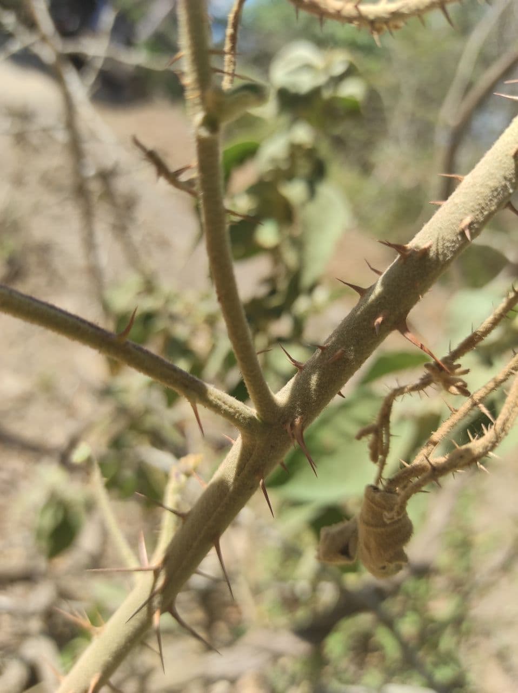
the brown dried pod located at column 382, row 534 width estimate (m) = 0.008
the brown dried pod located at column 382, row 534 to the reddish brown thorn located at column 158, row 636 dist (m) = 0.043
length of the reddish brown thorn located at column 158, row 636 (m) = 0.011
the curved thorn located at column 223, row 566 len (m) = 0.010
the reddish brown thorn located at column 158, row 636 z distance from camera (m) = 0.151
